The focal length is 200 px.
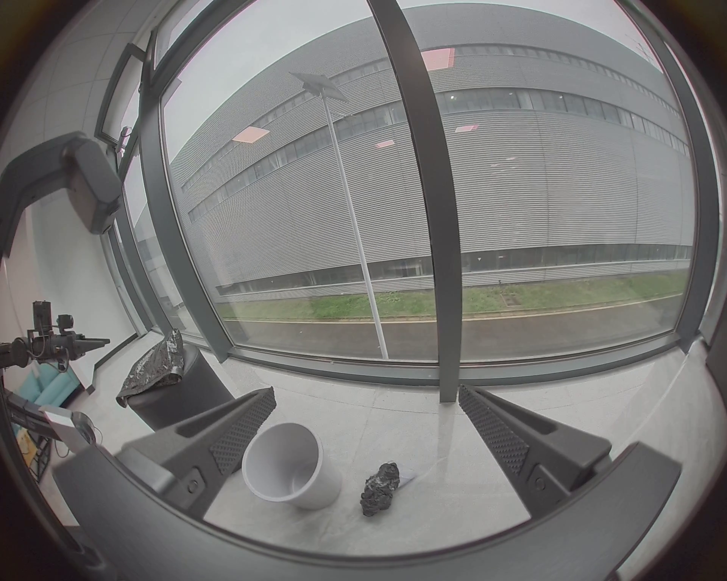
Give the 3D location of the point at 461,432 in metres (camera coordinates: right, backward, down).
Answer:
(0.329, -0.536, 0.473)

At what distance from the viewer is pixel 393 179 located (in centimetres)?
54.5

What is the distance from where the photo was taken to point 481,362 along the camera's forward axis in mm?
713

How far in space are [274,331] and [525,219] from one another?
1225 mm

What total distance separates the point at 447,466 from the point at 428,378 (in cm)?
34.2

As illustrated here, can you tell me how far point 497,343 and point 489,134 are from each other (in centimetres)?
71.0

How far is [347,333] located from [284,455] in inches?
21.16

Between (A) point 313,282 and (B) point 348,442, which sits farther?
(A) point 313,282

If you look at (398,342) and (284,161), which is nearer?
(284,161)

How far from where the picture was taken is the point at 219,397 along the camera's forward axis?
1.840 feet

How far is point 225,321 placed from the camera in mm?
1204

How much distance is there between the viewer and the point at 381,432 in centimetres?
61.5

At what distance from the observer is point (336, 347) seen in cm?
93.7

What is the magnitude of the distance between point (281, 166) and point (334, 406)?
38.59 inches

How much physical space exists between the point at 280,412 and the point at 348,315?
0.554m

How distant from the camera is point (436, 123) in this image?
316 mm

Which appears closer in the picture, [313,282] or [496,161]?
[496,161]

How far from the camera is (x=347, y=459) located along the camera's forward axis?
54.2 centimetres

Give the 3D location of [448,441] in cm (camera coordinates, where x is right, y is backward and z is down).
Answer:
(28.1, -52.2, 49.2)

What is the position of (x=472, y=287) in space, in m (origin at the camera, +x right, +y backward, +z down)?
(0.367, -0.610, -0.014)

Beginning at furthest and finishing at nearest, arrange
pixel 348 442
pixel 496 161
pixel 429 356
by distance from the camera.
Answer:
pixel 429 356 → pixel 348 442 → pixel 496 161

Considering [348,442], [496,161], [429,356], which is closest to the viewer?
[496,161]

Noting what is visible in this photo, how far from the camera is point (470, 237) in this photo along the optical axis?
0.544 meters
